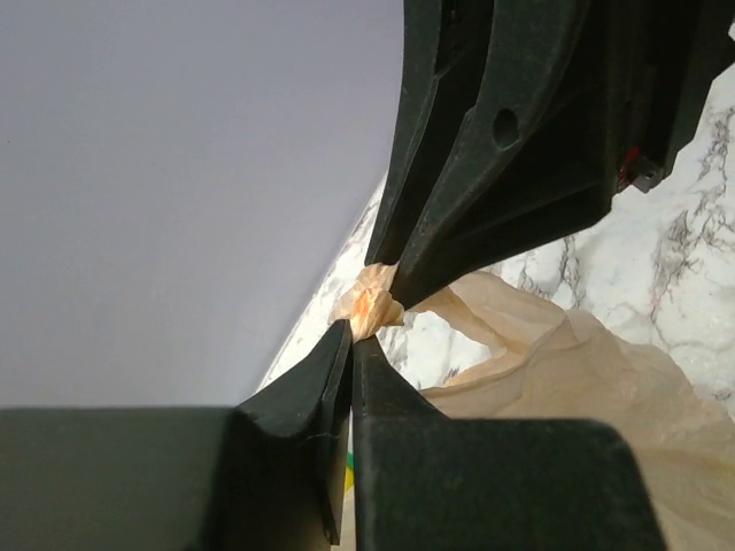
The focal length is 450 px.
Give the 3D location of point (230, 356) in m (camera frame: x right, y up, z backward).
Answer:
(-0.230, -0.124, -0.735)

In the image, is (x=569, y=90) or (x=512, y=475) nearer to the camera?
(x=512, y=475)

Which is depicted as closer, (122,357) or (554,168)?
(554,168)

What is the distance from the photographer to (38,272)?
53.5cm

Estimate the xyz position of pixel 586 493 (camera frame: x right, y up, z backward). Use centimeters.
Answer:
(1.4, -1.4, -2.9)

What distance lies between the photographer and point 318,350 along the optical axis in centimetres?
11.4

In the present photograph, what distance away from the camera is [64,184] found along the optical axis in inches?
20.96

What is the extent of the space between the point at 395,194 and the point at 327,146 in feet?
2.159

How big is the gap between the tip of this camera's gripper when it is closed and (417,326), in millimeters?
490

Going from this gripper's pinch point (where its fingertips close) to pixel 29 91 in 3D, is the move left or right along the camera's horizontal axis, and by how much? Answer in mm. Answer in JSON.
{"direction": "left", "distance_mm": 370}

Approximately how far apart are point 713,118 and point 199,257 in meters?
0.686

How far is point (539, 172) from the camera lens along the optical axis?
13.4 centimetres

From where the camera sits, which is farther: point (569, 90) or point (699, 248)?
point (699, 248)

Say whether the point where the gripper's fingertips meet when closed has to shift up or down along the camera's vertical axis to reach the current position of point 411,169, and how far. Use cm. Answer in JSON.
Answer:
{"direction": "up", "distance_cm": 5.4}

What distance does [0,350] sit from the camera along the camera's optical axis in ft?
1.733

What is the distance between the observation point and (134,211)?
591mm

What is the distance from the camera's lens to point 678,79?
0.105 meters

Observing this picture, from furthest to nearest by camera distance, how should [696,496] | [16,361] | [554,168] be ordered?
[16,361], [696,496], [554,168]

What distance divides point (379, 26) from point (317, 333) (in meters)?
0.545

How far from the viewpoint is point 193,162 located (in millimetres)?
626

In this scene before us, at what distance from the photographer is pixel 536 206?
137 millimetres

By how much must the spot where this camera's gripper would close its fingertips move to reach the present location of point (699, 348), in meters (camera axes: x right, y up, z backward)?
(0.315, -0.045, -0.268)

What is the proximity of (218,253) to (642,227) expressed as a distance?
568 millimetres

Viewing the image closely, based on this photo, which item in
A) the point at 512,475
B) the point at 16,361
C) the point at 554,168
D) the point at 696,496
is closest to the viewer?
the point at 512,475

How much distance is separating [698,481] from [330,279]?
1.927 ft

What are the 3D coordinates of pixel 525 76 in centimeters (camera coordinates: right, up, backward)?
(3.2, 4.3, -9.3)

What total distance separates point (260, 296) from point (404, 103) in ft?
2.123
